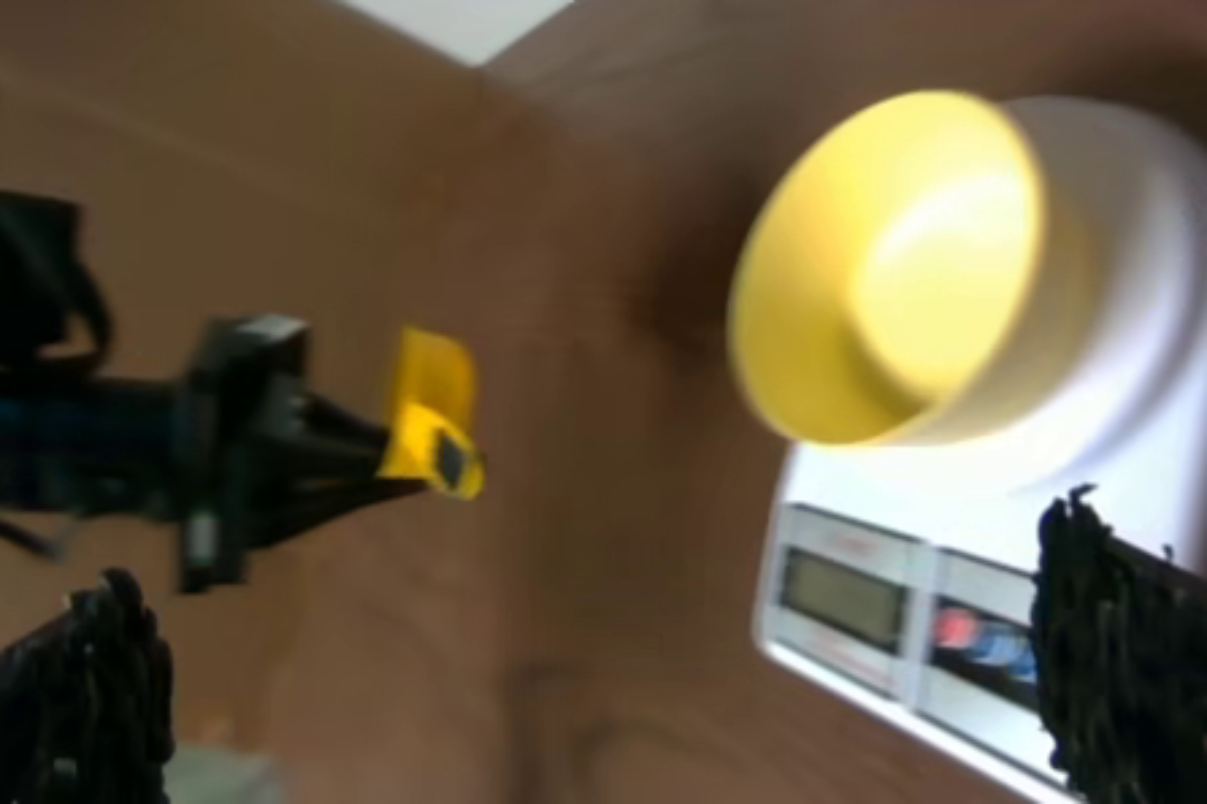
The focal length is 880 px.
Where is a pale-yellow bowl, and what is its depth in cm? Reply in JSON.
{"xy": [913, 280], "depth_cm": 31.5}
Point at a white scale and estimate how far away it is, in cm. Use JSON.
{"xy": [902, 537], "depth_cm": 30.8}
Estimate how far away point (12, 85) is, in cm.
86.7
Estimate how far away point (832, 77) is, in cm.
46.1
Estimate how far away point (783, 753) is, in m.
0.346
